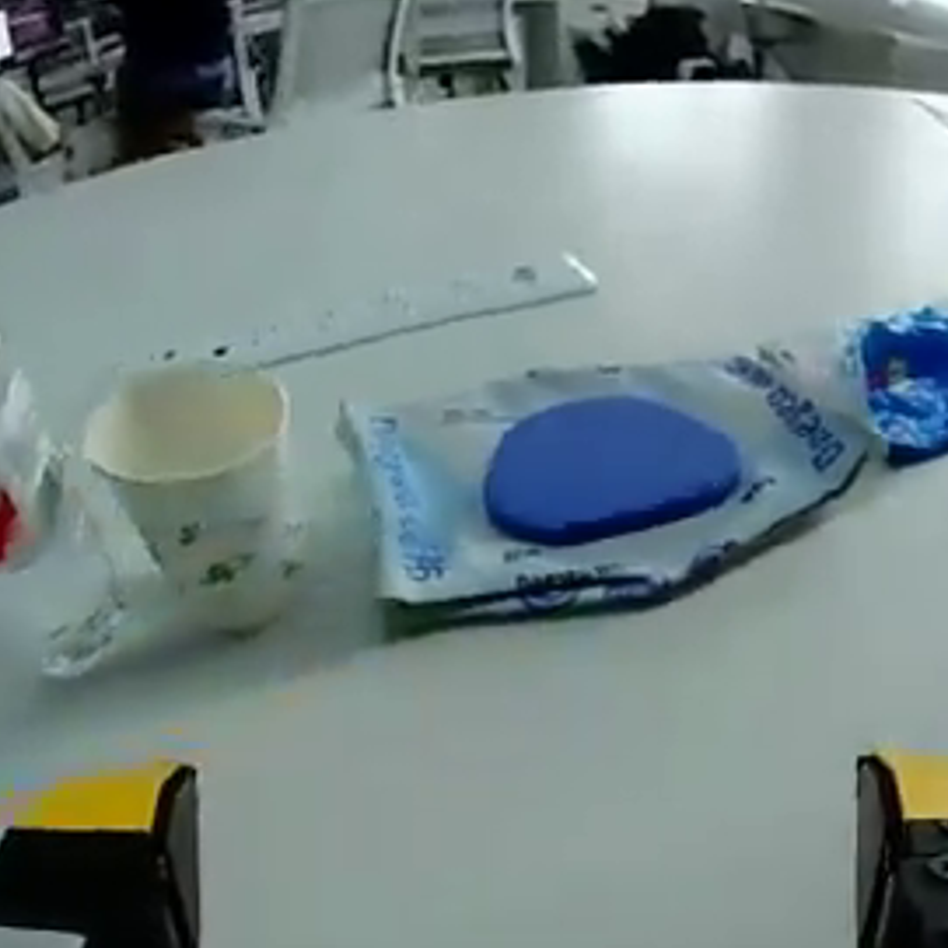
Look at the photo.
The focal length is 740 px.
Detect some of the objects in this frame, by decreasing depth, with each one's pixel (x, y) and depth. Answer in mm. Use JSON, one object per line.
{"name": "office chair", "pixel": [253, 68], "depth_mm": 2652}
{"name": "white ruler", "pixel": [533, 281], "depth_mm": 471}
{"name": "wet wipes pack", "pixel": [543, 491], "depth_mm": 295}
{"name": "paper cup", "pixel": [197, 456], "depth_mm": 252}

